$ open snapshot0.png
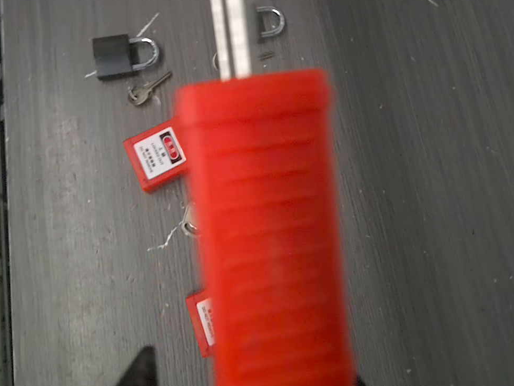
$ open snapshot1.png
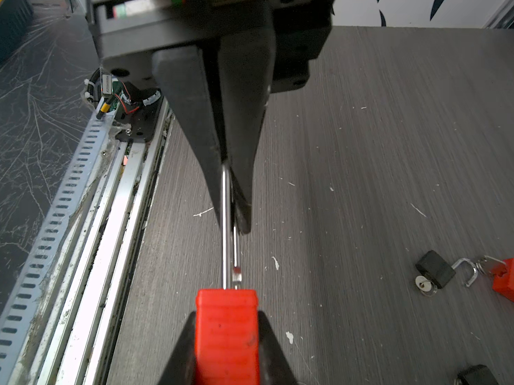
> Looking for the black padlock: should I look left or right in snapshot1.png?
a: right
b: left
a
